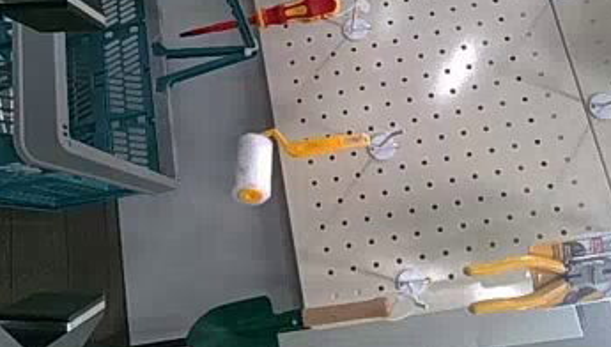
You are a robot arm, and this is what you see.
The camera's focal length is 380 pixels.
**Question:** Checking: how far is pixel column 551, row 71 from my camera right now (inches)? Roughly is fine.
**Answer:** 20 in

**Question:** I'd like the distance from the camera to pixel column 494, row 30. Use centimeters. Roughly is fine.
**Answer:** 52 cm

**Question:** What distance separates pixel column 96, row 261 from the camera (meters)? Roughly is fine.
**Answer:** 0.50 m

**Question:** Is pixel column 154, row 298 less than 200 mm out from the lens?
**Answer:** no

